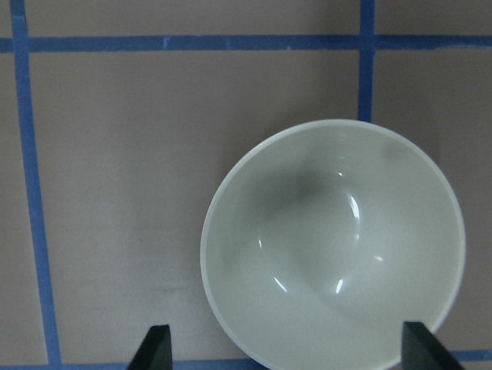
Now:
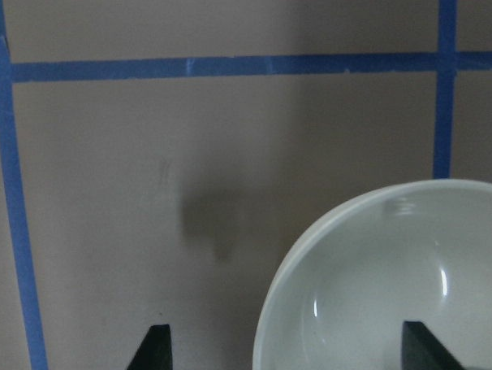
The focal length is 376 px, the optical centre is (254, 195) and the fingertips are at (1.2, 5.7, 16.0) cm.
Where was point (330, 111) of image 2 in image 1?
[275, 79]
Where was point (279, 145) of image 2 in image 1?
[234, 106]
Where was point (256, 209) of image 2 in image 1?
[217, 155]
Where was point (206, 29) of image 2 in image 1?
[179, 15]
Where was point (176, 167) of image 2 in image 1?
[155, 121]
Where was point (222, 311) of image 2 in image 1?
[190, 238]
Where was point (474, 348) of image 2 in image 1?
[384, 264]
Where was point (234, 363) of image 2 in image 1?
[198, 280]
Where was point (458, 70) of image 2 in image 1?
[376, 49]
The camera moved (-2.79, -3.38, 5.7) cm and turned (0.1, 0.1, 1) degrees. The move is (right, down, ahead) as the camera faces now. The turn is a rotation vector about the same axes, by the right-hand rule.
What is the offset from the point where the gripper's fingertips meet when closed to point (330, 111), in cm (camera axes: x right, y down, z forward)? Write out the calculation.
Same point in image 1: (275, 79)
Lens distortion: small
Corrected for the turn = (275, 79) rotated by (-0.1, -0.1, -1) degrees = (272, 79)
Disparity in x = 272 - 330 = -58 px
Pixels from centre = 272 - 254 = 18 px
Depth = (focal length × move right - pixels from centre × move ahead) / disparity = (376 × (-2.79) - 18 × 5.7) / (-58) = (-1049.04 - 102.6) / (-58) = -1151.64 / (-58) = 19.9 cm
Right of the camera = (x - centre x) × depth / focal length = (330 - 254) × 19.9 / 376 = 4.0 cm
Down from the camera = (y - centre y) × depth / focal length = (111 - 195) × 19.9 / 376 = -4.4 cm
Offset = (right, down, depth) - fingertips = (4.0, -4.4, 19.9) - (1.2, 5.7, 16.0) = (2.8, -10.1, 3.9) cm
Would the fingertips close on that exact spot? no
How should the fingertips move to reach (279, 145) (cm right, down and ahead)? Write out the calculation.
Same point in image 1: (234, 106)
Lens distortion: small
Corrected for the turn = (234, 106) rotated by (-0.1, -0.1, -1) degrees = (232, 107)
Disparity in x = 232 - 279 = -47 px
Pixels from centre = 232 - 254 = -22 px
Depth = (focal length × move right - pixels from centre × move ahead) / disparity = (376 × (-2.79) - (-22) × 5.7) / (-47) = (-1049.04 - (-125.4)) / (-47) = -923.64 / (-47) = 19.7 cm
Right of the camera = (x - centre x) × depth / focal length = (279 - 254) × 19.7 / 376 = 1.3 cm
Down from the camera = (y - centre y) × depth / focal length = (145 - 195) × 19.7 / 376 = -2.6 cm
Offset = (right, down, depth) - fingertips = (1.3, -2.6, 19.7) - (1.2, 5.7, 16.0) = (0.1, -8.3, 3.7) cm
Would the fingertips close on that exact spot? no
